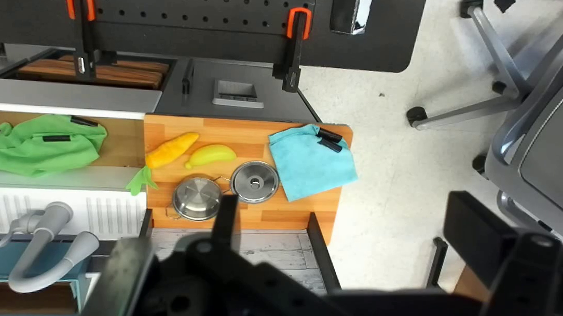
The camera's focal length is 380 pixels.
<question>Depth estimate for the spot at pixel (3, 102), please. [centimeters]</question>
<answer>67.3 centimeters</answer>
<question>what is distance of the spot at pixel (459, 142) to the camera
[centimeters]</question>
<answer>137.9 centimeters</answer>
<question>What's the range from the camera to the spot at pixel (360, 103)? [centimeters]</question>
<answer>128.2 centimeters</answer>
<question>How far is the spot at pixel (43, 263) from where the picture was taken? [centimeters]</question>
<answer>65.2 centimeters</answer>
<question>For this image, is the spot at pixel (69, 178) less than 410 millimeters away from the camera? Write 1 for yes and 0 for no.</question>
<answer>0</answer>
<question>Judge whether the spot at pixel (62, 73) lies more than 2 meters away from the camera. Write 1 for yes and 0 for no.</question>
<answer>0</answer>
